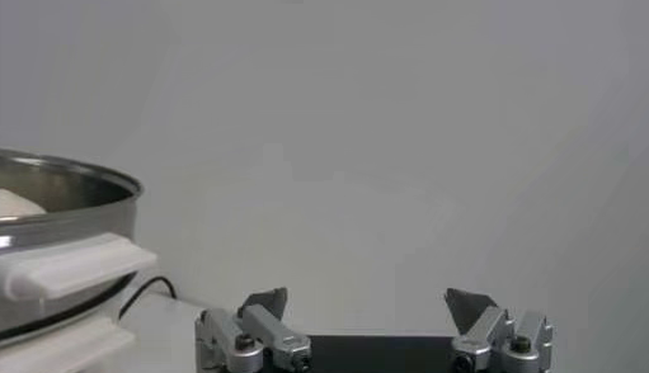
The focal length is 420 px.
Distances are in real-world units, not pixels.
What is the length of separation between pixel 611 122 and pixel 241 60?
0.478m

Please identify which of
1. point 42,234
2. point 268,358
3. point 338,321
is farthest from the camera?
point 338,321

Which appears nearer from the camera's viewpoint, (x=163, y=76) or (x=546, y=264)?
(x=546, y=264)

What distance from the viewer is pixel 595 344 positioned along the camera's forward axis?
1.609 feet

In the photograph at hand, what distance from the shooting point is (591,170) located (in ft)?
1.550

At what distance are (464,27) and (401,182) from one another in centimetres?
20.4

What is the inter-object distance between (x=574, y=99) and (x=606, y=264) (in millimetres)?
202

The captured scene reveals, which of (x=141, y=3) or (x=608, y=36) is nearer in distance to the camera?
(x=608, y=36)

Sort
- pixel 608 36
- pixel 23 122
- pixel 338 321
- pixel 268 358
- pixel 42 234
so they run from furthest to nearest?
pixel 23 122 > pixel 338 321 > pixel 608 36 > pixel 42 234 > pixel 268 358

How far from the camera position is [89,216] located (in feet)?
0.922

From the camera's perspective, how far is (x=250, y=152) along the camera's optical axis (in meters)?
0.607

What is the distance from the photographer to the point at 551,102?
1.569ft

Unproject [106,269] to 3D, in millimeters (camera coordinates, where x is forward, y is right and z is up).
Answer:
(263, -135, -52)

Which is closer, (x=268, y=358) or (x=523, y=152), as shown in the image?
(x=268, y=358)

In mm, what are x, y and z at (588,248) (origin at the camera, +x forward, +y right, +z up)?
(482, 321, -75)

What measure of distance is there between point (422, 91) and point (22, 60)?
2.144 ft

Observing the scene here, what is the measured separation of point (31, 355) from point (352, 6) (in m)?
0.488

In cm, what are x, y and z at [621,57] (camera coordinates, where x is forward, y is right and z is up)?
(45.1, 33.6, 14.6)

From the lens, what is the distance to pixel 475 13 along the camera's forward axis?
19.49 inches

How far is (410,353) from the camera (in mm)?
154

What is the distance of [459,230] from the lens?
52.7 centimetres

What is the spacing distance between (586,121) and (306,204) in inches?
14.41

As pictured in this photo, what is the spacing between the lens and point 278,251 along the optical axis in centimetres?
60.8
